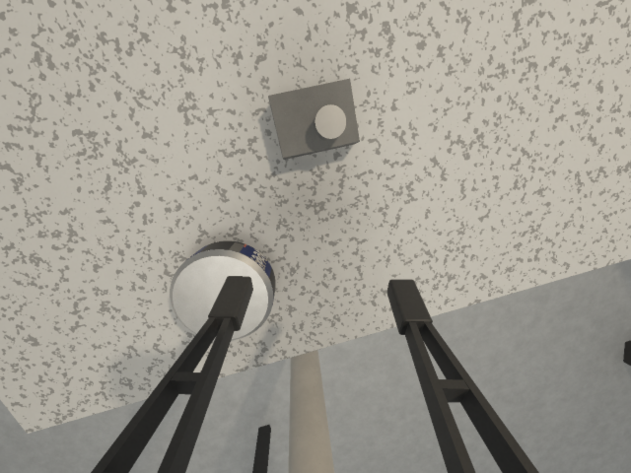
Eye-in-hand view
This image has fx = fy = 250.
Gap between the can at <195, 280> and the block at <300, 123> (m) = 0.083
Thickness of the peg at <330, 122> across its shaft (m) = 0.023
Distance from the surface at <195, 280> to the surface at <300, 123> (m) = 0.149
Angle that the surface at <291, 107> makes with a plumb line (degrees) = 90
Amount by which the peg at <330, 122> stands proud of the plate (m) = 0.013
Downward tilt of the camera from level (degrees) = 75
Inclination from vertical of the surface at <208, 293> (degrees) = 90
